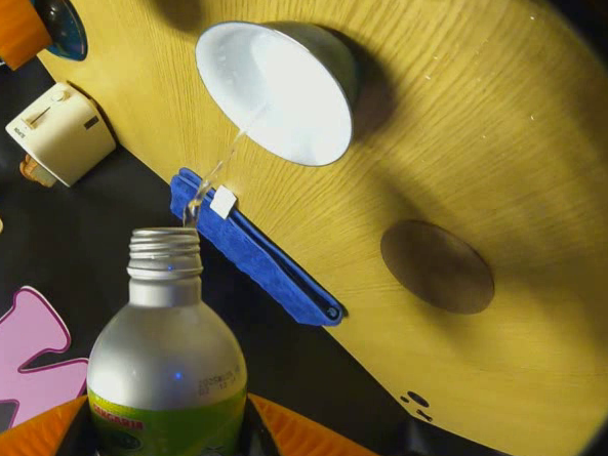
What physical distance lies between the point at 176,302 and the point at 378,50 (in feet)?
0.521

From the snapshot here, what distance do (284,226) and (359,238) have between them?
0.384ft

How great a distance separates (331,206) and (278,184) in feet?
0.218

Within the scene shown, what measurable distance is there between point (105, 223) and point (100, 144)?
19.3 centimetres

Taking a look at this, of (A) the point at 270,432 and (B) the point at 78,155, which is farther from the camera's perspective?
(B) the point at 78,155

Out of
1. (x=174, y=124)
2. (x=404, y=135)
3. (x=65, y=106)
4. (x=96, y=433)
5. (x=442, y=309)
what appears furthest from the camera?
(x=65, y=106)

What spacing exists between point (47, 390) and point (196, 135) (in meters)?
0.499

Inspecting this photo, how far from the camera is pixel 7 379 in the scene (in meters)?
0.313

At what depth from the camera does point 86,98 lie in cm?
46.5

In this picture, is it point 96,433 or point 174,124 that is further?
point 174,124

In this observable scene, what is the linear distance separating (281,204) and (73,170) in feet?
1.537

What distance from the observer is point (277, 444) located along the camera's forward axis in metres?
0.090

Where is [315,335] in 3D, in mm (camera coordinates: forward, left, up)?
(578, -32, -218)

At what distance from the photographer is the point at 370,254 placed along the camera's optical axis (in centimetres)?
31.0

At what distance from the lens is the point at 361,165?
22.7 centimetres

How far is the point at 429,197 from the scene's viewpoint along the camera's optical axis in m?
0.204

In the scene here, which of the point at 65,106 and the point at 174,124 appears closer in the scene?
the point at 174,124

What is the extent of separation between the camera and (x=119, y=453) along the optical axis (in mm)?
76

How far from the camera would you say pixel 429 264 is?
25.6 cm

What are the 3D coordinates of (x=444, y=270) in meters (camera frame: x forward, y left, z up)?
(0.244, -0.116, -0.033)

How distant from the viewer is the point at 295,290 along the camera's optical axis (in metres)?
0.467

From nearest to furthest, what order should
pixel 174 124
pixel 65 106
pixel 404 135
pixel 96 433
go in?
pixel 96 433 < pixel 404 135 < pixel 174 124 < pixel 65 106

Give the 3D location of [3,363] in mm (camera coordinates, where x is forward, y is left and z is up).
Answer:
(323, 469, -260)
